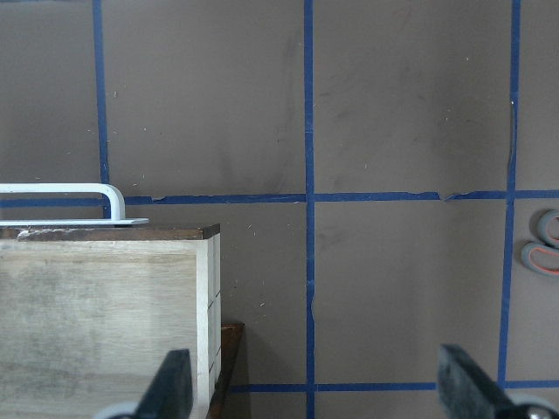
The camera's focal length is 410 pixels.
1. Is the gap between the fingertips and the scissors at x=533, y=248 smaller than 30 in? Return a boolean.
true
